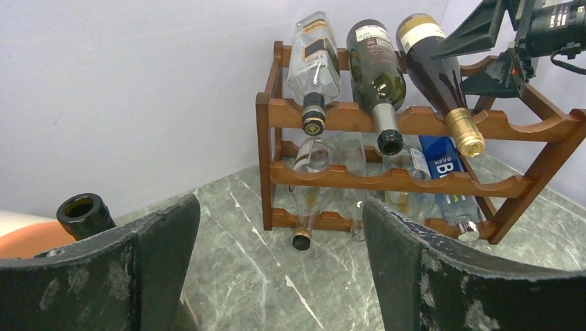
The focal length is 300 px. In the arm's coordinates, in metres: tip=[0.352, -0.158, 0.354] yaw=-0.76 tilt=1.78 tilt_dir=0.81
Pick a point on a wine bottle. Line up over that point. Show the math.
Wine bottle: at (379, 87)
Spot straight below the gripper: below the picture
Offset right in the picture ≈ 0.122 m
Offset up in the picture ≈ 0.274 m
Picture right, in the arm's axes = (cos(yaw), sin(yaw)) = (cos(-0.76), sin(-0.76)) = (0.725, -0.689)
Picture up, in the arm's axes = (-sin(yaw), cos(yaw)) = (0.689, 0.725)
Move = offset right · picture right + offset up · picture up = 0.122 · (0.725, -0.689) + 0.274 · (0.689, 0.725) = (0.277, 0.115) m
Target = tip + move = (0.352, -0.158) + (0.277, 0.115) = (0.629, -0.043) m
Length of the move = √(0.277² + 0.115²) = 0.300 m
Lined up before the move (within 0.02 m)? 0.300 ≥ 0.02, so no
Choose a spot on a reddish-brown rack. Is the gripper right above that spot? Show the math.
Reddish-brown rack: at (560, 129)
Spot straight below the gripper: below the picture
Offset right in the picture ≈ 0.356 m
Offset up in the picture ≈ 0.229 m
Picture right, in the arm's axes = (cos(yaw), sin(yaw)) = (cos(-0.76), sin(-0.76)) = (0.725, -0.689)
Picture up, in the arm's axes = (-sin(yaw), cos(yaw)) = (0.689, 0.725)
Move = offset right · picture right + offset up · picture up = 0.356 · (0.725, -0.689) + 0.229 · (0.689, 0.725) = (0.416, -0.079) m
Target = tip + move = (0.352, -0.158) + (0.416, -0.079) = (0.768, -0.237) m
Length of the move = √(0.416² + (-0.079)²) = 0.423 m
Lined up (within 0.02 m)? 0.423 ≥ 0.02, so no
